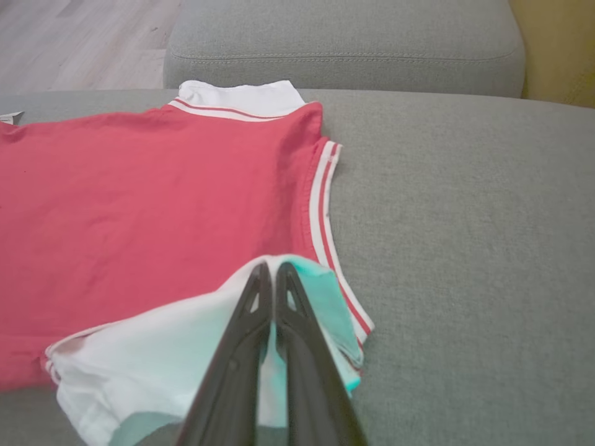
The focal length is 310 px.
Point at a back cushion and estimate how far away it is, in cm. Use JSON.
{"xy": [343, 43], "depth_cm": 41.5}
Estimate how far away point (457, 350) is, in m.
0.185
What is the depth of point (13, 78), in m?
1.119
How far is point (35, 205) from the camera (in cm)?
26.8
